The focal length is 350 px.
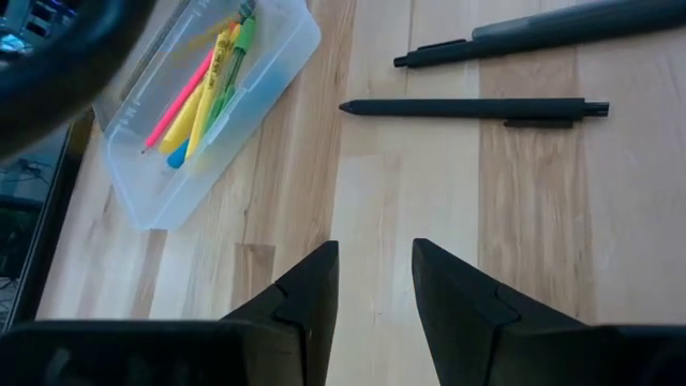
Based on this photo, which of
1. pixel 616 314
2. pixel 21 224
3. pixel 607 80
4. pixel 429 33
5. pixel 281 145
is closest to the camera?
pixel 616 314

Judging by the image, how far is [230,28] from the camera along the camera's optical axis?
30.6cm

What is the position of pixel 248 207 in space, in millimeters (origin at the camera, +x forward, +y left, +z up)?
(261, 73, -8)

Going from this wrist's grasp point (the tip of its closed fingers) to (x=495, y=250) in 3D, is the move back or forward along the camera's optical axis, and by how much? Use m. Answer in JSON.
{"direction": "forward", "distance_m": 0.055}

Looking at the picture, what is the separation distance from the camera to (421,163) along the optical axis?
19.6cm

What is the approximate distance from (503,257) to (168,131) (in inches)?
11.68

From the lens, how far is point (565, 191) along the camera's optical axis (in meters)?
0.156

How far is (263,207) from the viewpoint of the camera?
0.253 meters

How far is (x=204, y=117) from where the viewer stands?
0.272m

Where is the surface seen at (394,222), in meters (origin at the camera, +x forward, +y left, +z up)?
(0.196, -0.028, -0.015)

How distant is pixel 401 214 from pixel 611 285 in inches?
3.87

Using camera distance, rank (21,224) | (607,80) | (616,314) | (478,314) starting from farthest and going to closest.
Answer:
(21,224)
(607,80)
(616,314)
(478,314)

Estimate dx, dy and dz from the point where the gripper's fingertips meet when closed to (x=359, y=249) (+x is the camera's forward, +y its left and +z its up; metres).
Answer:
(0.093, 0.002, -0.012)

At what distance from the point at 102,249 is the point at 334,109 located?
0.299m

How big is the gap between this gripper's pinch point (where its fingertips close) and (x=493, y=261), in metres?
0.082

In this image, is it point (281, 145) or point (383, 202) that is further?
point (281, 145)

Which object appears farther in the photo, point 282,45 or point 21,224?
point 21,224

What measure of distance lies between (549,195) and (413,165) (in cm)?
7.0

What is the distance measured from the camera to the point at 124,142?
13.30 inches

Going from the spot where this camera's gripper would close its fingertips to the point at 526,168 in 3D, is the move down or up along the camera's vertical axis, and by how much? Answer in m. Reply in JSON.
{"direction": "up", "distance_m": 0.032}

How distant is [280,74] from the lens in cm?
25.3

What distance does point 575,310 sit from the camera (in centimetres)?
14.3

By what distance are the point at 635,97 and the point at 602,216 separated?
0.055 meters

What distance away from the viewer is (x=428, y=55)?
204 mm

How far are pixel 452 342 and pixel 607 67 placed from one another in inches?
6.25

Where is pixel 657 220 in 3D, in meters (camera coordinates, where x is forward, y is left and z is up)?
(0.137, -0.124, -0.009)
